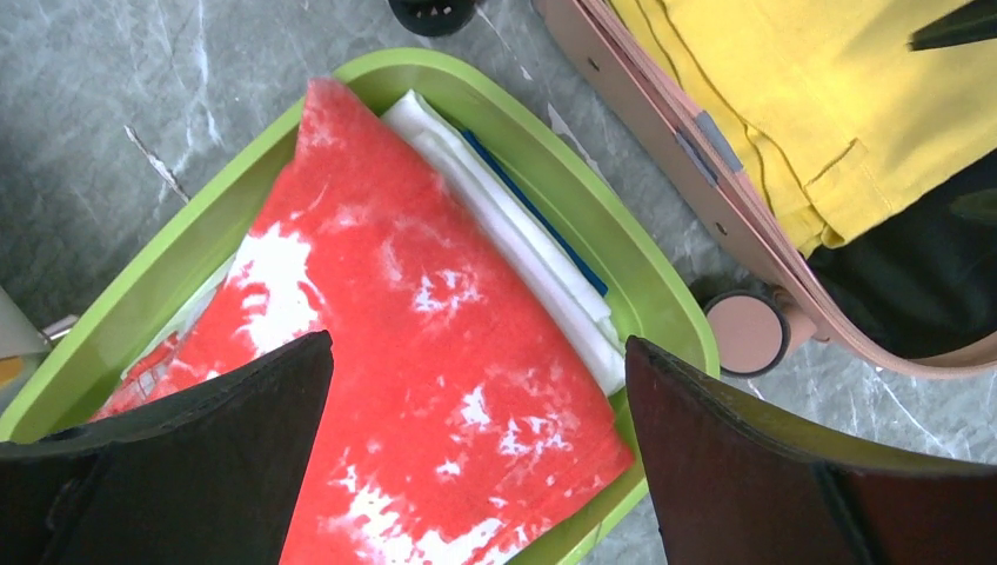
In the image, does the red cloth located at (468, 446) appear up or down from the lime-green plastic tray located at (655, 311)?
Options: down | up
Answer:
down
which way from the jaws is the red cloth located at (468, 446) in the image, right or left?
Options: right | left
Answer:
left
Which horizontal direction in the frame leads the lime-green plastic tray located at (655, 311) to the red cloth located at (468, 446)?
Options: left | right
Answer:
left
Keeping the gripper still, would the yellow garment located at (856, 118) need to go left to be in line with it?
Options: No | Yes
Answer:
Yes
